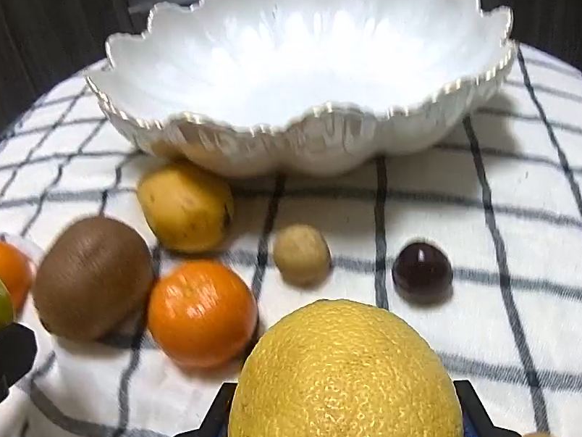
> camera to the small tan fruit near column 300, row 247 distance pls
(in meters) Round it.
0.21 m
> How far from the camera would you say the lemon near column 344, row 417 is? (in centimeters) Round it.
8 cm
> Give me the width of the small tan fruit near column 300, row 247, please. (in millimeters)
25 mm
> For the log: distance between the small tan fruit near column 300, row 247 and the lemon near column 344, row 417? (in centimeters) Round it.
13 cm
